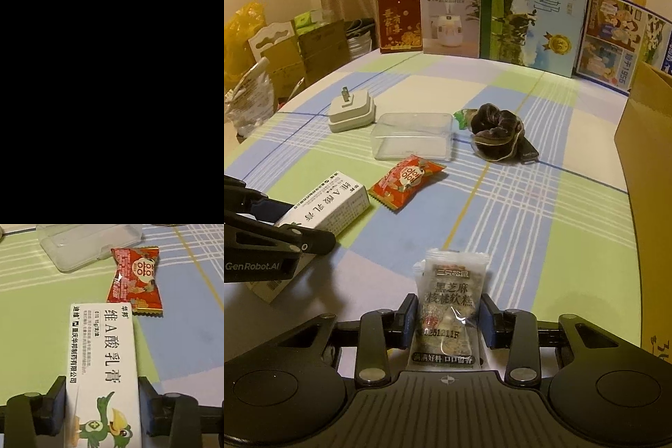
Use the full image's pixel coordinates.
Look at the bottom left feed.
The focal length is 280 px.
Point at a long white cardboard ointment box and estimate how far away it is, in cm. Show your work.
Pixel: (103, 377)
Edges: (67, 380), (137, 380)
Apparent size = 137 - 67 = 70 px
True size ≈ 3.7 cm
Depth = focal length * true size / apparent size = 280 * 3.7 / 70 = 14.8 cm
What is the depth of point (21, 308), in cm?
21.0
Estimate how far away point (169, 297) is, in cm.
21.7
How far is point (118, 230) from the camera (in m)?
0.262
